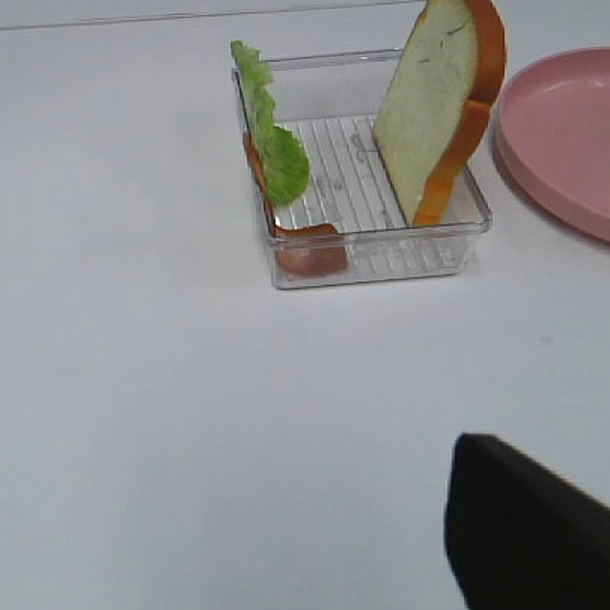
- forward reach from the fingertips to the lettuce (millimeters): 402
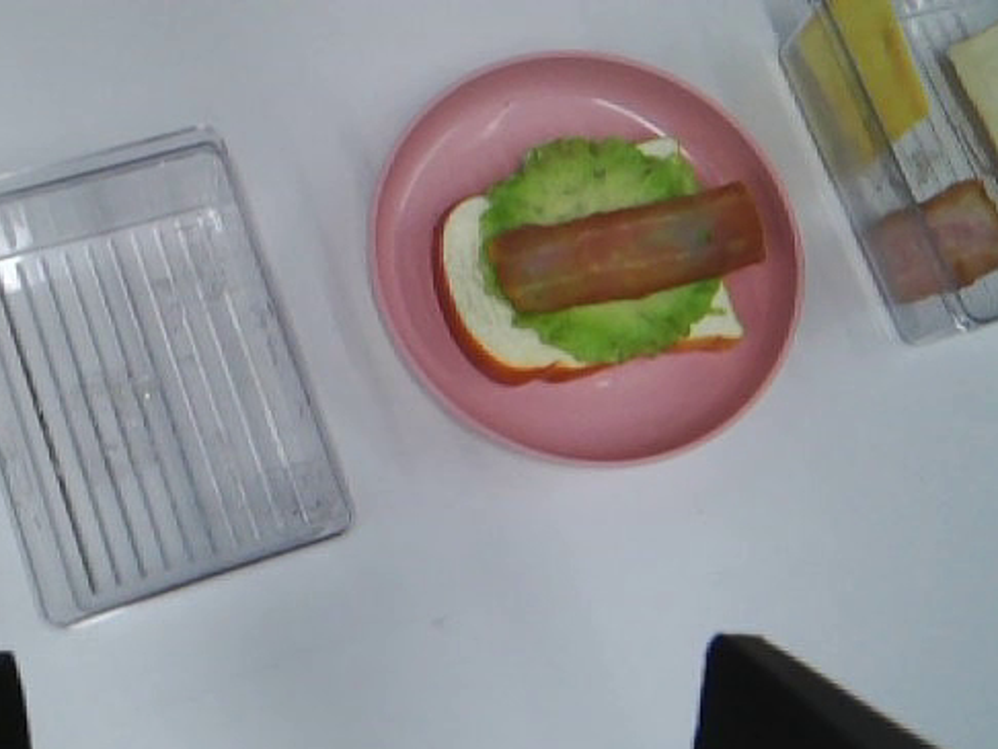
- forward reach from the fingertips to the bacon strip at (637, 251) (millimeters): 367
